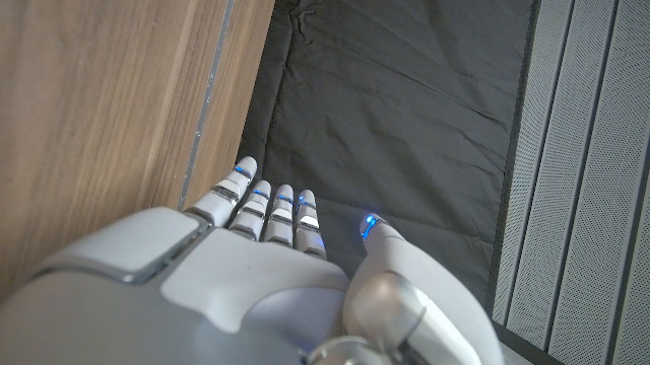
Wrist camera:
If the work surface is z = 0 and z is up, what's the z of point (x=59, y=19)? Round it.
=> 0 centimetres
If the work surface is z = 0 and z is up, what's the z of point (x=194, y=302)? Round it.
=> 8 centimetres
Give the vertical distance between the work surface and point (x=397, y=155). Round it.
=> 40 centimetres
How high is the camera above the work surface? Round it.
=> 10 centimetres
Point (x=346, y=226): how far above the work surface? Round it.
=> 30 centimetres
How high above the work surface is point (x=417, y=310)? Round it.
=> 13 centimetres
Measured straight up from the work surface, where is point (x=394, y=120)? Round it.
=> 37 centimetres
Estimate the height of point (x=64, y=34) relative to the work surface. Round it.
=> 0 centimetres
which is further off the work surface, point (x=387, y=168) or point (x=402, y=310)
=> Point (x=387, y=168)
